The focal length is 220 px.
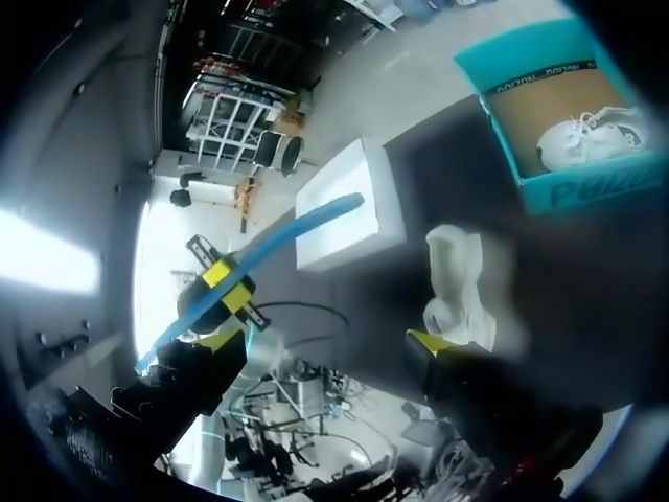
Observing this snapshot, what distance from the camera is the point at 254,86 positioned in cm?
249.4

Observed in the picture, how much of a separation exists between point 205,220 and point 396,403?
4.64 metres

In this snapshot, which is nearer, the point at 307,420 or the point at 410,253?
the point at 410,253

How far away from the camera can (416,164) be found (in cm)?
49.1

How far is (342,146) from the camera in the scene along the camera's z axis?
2.11 metres

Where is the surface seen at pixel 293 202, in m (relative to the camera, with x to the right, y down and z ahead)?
(-0.464, -0.695, 2.899)

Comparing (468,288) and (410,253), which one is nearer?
(468,288)

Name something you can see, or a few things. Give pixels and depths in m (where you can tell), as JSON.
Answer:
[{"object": "shoe", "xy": [459, 277], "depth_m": 0.321}, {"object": "insole", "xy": [294, 235]}]

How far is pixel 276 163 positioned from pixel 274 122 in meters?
1.64

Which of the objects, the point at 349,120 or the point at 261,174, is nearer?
the point at 349,120

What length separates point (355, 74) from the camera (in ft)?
6.50

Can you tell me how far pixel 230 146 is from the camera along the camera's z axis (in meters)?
3.95

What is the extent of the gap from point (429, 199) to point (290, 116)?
3182 millimetres

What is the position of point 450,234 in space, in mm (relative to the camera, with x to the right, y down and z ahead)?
(201, -31, 322)

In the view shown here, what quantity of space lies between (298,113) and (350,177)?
313.3 cm

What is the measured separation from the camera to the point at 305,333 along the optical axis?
87.7 cm

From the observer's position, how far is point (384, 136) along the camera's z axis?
1.63m

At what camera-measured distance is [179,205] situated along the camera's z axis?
3.85m
